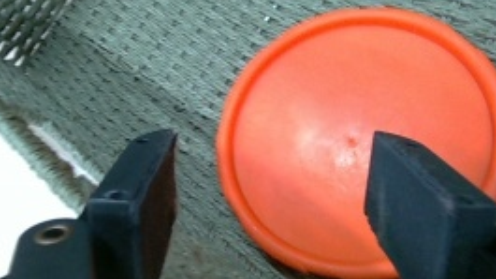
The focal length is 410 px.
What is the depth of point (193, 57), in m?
0.30
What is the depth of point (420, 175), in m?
0.08
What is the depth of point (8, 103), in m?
0.21
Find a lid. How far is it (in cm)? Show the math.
Position in the image: (341, 113)
Edge pixels: (243, 228), (480, 50)
Size in pixels = √((480 − 243)² + (228 − 50)²) = 296 px
Physical size ≈ 14.8 cm
Depth = focal length × physical size / size in pixels = 410 × 14.8 / 296 = 20.5 cm
